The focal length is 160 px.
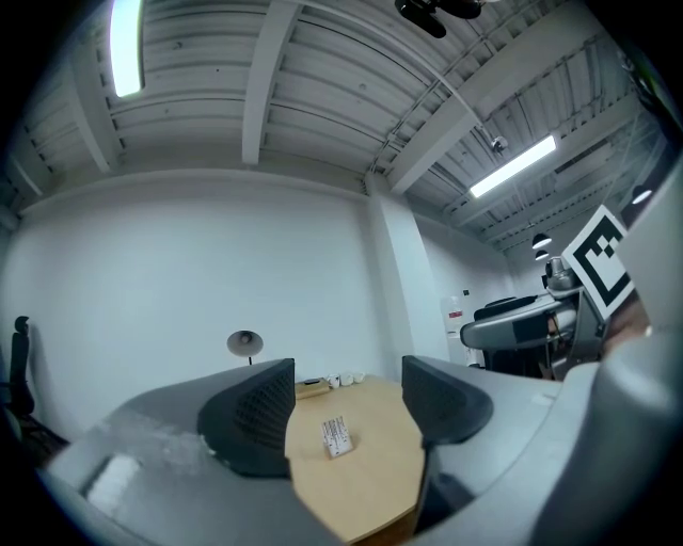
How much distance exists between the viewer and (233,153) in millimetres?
1176

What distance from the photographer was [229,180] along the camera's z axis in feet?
3.931

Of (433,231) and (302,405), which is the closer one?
(302,405)

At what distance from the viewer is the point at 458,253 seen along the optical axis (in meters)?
2.532

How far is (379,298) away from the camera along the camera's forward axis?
1.508 m

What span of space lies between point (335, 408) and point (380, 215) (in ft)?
5.443

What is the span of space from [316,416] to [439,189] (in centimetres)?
302.7

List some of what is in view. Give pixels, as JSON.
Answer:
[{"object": "card stand", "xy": [336, 435]}]

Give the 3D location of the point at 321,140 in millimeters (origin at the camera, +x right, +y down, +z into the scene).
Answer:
(-248, -1406, 1377)

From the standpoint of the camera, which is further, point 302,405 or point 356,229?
point 356,229

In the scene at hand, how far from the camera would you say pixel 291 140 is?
132.4cm

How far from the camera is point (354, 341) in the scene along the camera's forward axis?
4.153 feet

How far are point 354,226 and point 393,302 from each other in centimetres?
86.4

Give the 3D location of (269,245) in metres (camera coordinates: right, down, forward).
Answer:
(-0.606, -0.236, 1.204)

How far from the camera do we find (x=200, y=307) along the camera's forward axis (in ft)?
2.811

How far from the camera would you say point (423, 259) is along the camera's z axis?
1.612 metres

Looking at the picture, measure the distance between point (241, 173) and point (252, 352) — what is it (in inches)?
59.43

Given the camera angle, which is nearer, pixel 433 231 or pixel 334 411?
pixel 334 411
